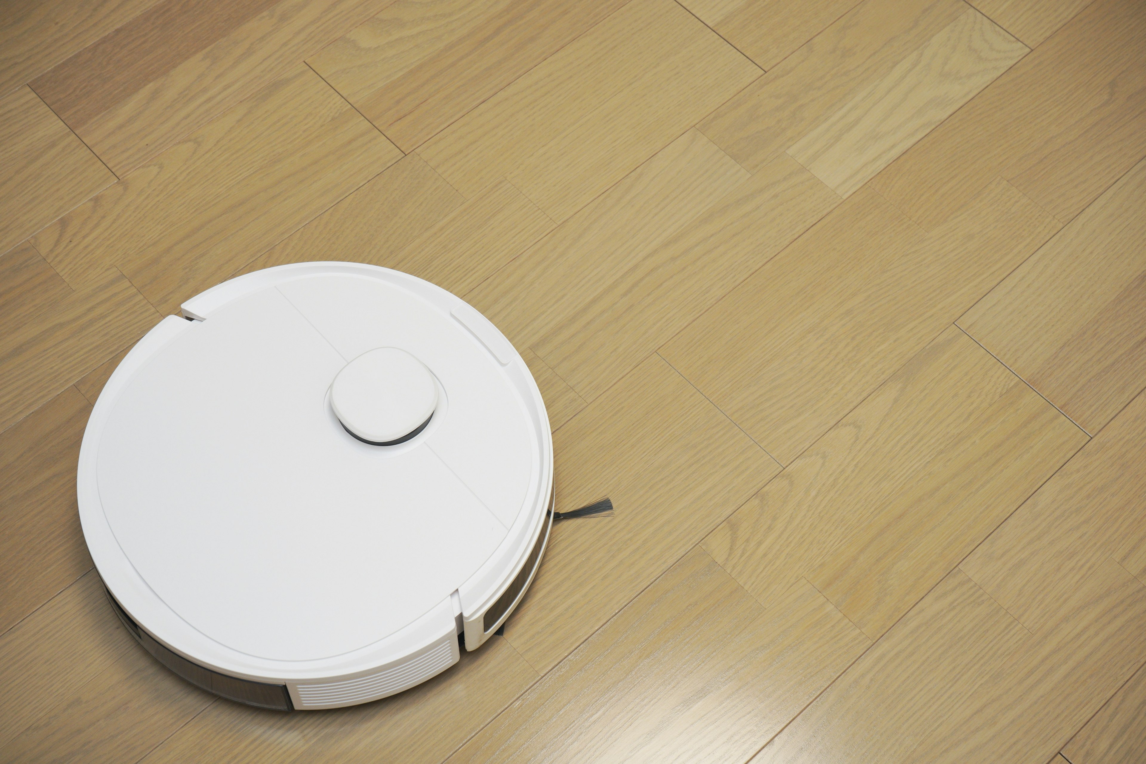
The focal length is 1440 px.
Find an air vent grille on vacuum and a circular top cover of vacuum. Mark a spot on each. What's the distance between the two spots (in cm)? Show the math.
Air vent grille on vacuum: pixel (379, 679), depth ≈ 101.5 cm
Circular top cover of vacuum: pixel (306, 470), depth ≈ 105.2 cm
Difference across the image ≈ 15.7 cm
Depth difference = 105.2 - 101.5 = 3.7 cm
Distance = √(difference across the image² + depth difference²) = √(15.7² + 3.7²) = 16.1 cm
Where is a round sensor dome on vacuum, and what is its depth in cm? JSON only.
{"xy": [384, 396], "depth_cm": 106.3}
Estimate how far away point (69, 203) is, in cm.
124.6
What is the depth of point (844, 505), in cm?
116.1
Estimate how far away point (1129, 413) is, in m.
1.211
